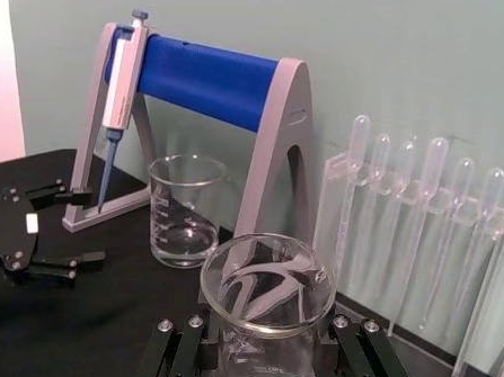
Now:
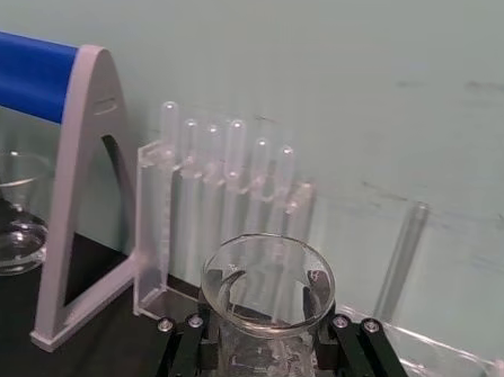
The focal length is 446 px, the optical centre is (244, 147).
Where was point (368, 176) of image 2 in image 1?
out of view
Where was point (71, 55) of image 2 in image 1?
[270, 67]
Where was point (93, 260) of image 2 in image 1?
hidden
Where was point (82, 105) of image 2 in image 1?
[280, 115]
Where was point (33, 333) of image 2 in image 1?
hidden
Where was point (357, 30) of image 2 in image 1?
out of view
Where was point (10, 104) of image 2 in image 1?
[206, 110]
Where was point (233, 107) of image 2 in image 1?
[423, 124]
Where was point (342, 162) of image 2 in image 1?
out of view
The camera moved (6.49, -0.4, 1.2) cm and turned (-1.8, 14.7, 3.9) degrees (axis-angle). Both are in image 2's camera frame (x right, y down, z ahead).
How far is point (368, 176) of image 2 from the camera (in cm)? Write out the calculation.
In image 1: out of view, so can't triangulate
Depth by eye ≈ 38.6 cm
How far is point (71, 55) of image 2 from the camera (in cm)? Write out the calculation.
In image 1: (270, 67)
Lens distortion: small
Corrected for the turn = (270, 67) rotated by (1.8, -14.7, -3.9) degrees = (148, 53)
Parallax in x = 148 − 71 = 77 px
Pixels from centre = 148 − 244 = -96 px
Depth = (focal length × move right − pixels from centre × move ahead) / parallax = (446 × 6.49 − (-96) × 1.2) / 77 = (2894.54 − (-115.2)) / 77 = 3009.74 / 77 = 39.1 cm
